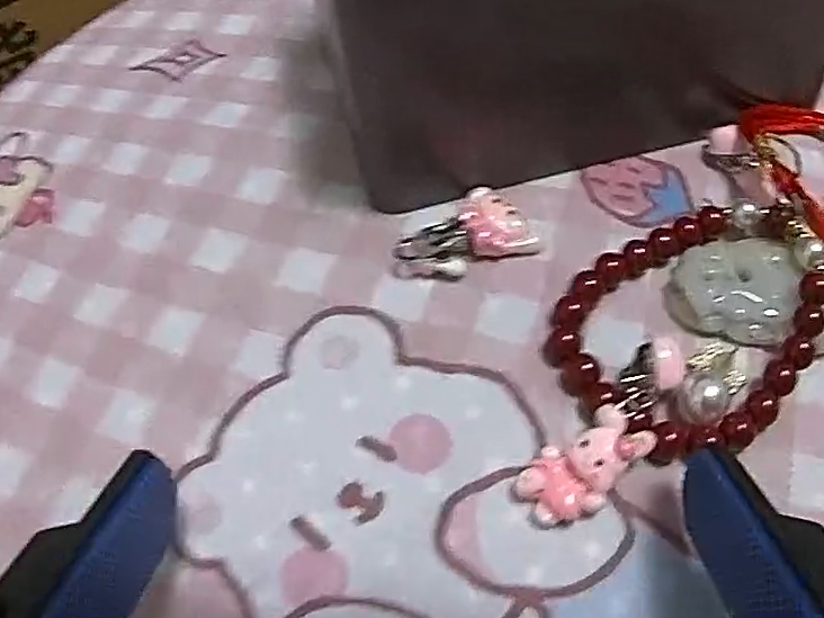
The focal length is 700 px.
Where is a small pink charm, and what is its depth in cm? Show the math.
Location: (571, 482)
Edge pixels: (532, 519), (626, 420)
Apparent span = sqrt((626 - 532)**2 + (519 - 420)**2) = 137 px
Actual span ~ 2.6 cm
Distance from the camera = focal length * actual span / apparent span = 700 * 2.6 / 137 = 13.3 cm
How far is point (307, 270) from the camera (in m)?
0.16
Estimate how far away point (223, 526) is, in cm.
12.5
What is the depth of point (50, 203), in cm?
18.5
